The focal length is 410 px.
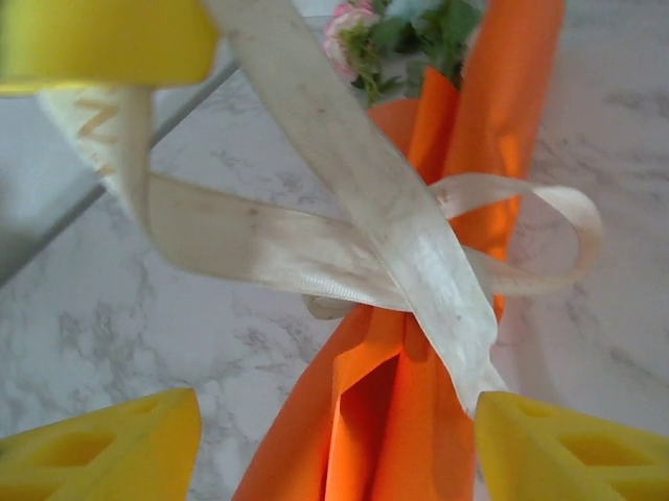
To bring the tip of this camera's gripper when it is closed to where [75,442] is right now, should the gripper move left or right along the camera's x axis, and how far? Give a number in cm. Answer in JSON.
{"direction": "left", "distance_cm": 4.6}

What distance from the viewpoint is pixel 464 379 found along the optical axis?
0.465 feet

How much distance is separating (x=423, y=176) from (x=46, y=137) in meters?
0.591

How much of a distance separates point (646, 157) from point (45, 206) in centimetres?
72.7

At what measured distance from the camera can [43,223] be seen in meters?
0.612

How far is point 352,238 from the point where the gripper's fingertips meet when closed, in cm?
5.0

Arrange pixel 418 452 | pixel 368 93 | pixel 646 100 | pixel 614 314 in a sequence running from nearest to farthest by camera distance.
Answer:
1. pixel 418 452
2. pixel 614 314
3. pixel 646 100
4. pixel 368 93

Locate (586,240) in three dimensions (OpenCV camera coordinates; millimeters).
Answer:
(120, -6, 194)

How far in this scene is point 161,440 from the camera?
0.076m

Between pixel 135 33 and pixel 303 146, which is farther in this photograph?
pixel 303 146

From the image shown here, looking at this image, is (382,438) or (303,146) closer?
(303,146)

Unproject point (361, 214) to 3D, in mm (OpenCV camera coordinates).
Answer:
(7, -11, 112)

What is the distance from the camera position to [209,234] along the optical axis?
0.114m

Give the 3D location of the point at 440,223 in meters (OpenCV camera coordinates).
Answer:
(0.031, -0.009, 0.118)

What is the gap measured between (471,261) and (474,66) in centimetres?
12.4

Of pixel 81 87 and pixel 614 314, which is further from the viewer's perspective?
pixel 614 314

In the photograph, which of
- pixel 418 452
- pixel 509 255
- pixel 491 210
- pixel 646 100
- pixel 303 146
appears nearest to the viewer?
pixel 303 146

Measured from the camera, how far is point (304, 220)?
0.394ft

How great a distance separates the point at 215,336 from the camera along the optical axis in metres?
0.342

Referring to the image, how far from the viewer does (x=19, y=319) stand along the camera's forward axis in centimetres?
47.2

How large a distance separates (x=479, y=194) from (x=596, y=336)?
0.114 meters

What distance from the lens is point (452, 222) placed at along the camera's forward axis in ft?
0.685

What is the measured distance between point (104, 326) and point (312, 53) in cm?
39.8

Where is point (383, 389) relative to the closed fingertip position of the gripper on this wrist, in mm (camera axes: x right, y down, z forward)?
(22, 27, 96)

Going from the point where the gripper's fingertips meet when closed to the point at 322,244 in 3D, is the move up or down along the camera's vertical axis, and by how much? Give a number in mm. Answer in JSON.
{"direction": "up", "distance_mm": 39}

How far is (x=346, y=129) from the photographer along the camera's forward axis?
0.348ft

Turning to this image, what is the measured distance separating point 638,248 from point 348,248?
22.7 centimetres
